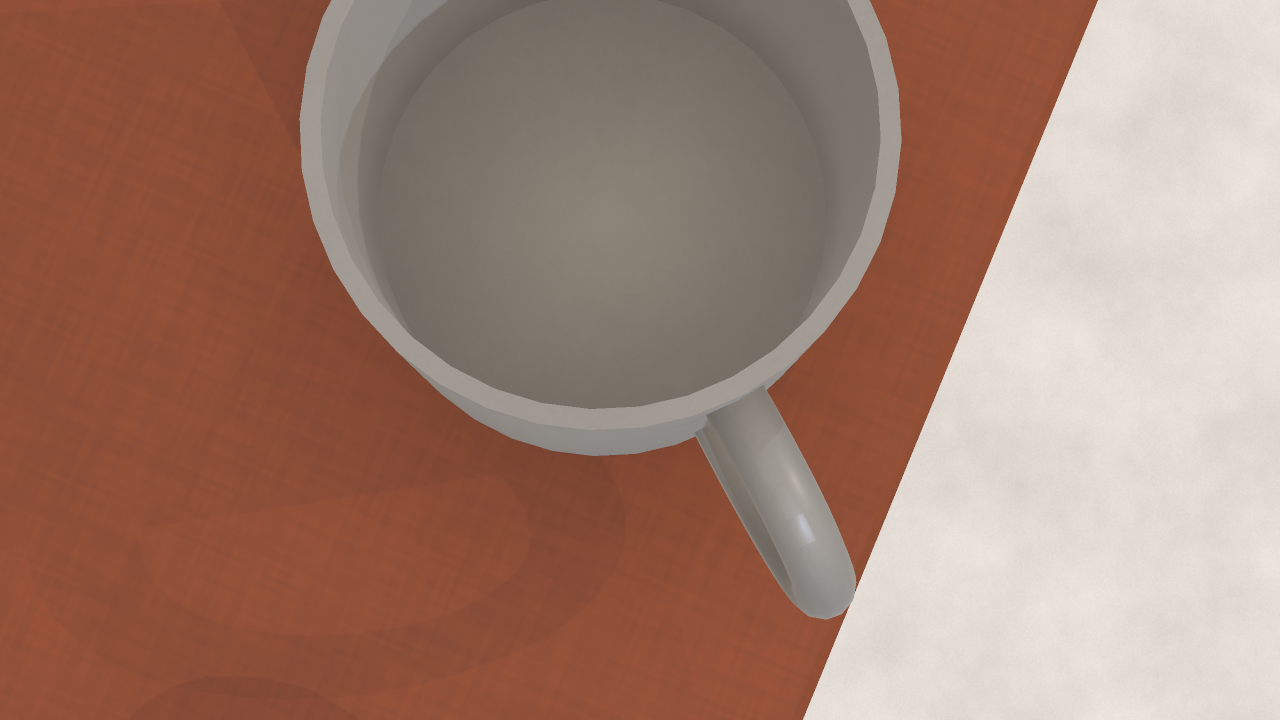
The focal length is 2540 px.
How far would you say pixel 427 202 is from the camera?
17.97 inches

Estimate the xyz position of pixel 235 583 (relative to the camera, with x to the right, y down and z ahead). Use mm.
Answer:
(-72, 40, 455)

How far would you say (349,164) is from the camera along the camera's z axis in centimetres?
40.6

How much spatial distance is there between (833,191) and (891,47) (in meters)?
0.038

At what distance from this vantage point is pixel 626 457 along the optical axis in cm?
45.7

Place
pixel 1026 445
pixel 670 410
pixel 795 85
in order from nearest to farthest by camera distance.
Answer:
1. pixel 670 410
2. pixel 795 85
3. pixel 1026 445

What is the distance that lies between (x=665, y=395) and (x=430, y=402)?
0.042 metres

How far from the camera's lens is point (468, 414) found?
454 millimetres

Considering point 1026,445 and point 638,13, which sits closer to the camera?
point 638,13

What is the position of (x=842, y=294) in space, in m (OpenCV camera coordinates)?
(0.029, -0.009, 0.364)

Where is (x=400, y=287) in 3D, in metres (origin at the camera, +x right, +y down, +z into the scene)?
(-0.043, -0.013, 0.455)

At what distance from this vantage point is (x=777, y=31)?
0.429 m

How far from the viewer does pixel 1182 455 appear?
1181mm

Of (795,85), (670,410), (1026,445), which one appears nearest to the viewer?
(670,410)

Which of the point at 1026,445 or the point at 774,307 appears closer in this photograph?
the point at 774,307

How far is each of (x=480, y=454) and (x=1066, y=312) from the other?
0.764 meters

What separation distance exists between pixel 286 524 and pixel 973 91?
5.79 inches

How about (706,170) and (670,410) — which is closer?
(670,410)

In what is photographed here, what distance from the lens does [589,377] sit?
1.490ft

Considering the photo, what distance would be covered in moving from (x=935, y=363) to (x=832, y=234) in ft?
0.120

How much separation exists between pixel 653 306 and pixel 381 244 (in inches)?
1.97

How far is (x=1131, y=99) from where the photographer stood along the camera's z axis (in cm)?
119.3

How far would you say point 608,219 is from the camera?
1.498 feet
